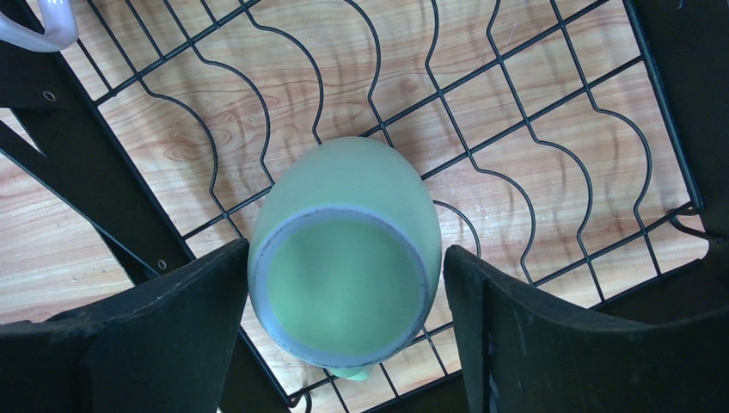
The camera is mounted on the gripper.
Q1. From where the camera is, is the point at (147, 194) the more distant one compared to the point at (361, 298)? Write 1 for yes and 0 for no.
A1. 1

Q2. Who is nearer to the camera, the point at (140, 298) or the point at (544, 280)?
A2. the point at (140, 298)

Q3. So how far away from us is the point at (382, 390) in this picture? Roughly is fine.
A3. ~27 centimeters

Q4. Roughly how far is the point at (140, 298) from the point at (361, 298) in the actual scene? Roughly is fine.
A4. ~6 centimeters

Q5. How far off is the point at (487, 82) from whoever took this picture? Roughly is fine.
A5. ~22 centimeters

